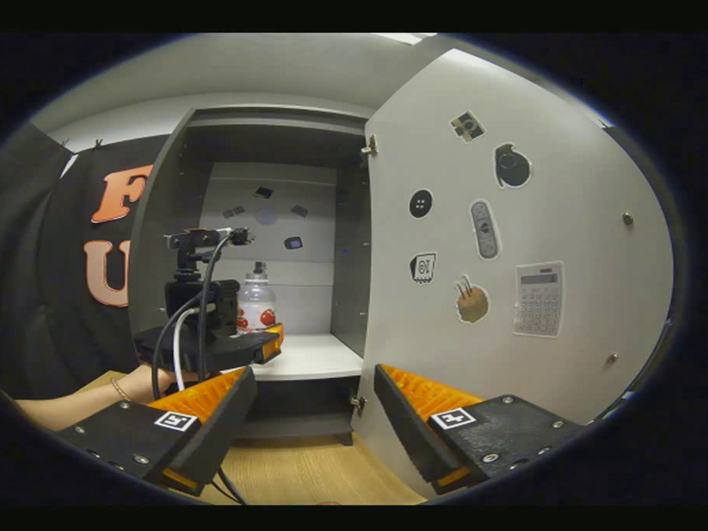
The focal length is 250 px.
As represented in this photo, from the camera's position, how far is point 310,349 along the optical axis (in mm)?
519

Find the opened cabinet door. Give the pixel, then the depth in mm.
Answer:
(512,300), 159 mm

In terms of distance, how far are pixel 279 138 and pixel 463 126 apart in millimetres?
446

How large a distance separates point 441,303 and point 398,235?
128mm

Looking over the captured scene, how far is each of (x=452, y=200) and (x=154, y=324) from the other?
0.49m

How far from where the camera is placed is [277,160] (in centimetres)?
64.8

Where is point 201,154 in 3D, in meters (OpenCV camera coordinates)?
(-0.373, -0.333, 0.480)

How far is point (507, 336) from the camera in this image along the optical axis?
6.17 inches

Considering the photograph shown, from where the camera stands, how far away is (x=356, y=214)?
1.732 ft

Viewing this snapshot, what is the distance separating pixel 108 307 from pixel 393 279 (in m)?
1.01

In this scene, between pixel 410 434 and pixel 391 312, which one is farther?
pixel 391 312

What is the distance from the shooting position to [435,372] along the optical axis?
23.3 cm

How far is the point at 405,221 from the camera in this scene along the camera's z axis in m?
0.31

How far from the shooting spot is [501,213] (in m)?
0.17

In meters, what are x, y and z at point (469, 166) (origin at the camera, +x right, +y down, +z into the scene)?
(0.115, -0.107, 0.201)

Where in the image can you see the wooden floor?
(296, 474)

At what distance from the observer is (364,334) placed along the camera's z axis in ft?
1.50

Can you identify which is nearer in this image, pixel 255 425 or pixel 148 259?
pixel 148 259

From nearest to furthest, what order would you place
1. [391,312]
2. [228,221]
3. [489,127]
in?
[489,127] < [391,312] < [228,221]
